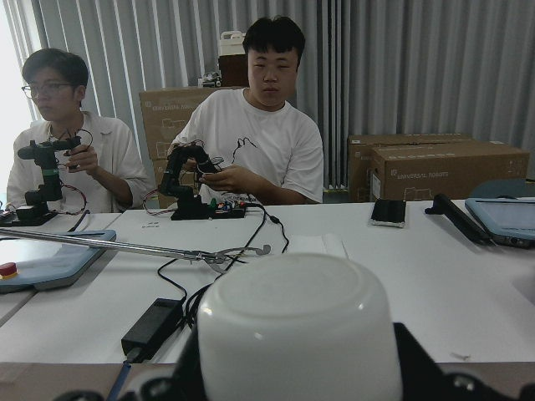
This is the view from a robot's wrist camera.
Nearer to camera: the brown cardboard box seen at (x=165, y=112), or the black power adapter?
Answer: black power adapter
